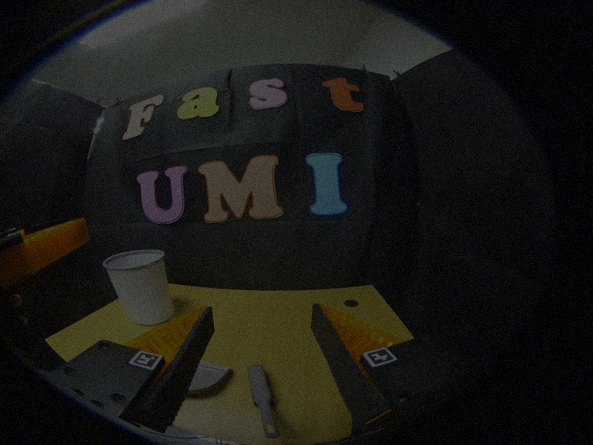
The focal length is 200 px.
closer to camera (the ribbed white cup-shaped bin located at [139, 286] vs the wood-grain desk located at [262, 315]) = ribbed white cup-shaped bin
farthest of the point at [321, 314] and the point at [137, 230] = point at [137, 230]
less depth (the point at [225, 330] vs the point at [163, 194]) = point at [225, 330]
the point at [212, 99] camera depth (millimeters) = 568
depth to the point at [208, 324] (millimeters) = 107
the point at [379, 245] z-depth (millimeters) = 636
